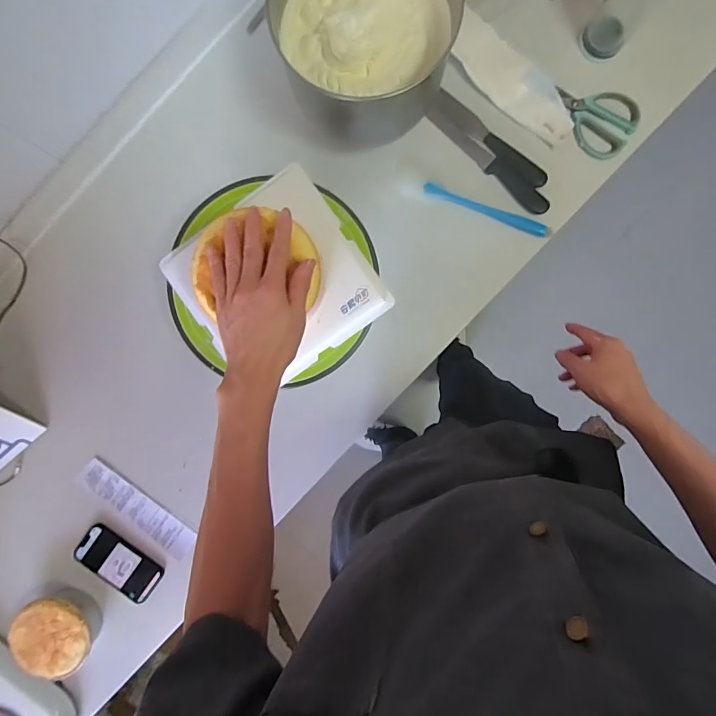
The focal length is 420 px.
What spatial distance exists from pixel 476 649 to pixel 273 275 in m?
0.344

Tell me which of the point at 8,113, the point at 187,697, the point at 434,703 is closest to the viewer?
the point at 434,703

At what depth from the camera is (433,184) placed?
2.250ft

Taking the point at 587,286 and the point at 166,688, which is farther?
the point at 587,286

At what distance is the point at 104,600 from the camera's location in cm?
71.0

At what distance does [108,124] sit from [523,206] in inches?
27.77

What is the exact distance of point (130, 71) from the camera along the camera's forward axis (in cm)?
66.9

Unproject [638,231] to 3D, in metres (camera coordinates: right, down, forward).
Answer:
(1.173, -0.531, 1.739)

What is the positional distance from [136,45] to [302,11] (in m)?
0.296

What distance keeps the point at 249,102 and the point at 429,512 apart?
2.325ft

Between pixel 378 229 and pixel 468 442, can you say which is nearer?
pixel 468 442

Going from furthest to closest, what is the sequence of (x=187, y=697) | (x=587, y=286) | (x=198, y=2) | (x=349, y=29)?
(x=587, y=286), (x=198, y=2), (x=349, y=29), (x=187, y=697)

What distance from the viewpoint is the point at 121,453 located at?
73.4 cm

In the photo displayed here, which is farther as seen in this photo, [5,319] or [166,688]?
[5,319]

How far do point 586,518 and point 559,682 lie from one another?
0.158m

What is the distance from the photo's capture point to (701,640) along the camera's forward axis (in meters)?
0.209

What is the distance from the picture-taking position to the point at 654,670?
0.192 m

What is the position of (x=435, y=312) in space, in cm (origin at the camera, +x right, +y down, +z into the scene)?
(13.7, -8.0, 72.8)

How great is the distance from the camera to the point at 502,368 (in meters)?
1.872

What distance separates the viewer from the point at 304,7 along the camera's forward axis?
0.544 metres

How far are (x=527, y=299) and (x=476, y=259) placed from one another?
123.7cm

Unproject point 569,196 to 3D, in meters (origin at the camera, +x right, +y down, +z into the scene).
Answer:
(0.349, -0.265, 0.683)

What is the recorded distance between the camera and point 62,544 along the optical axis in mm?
726
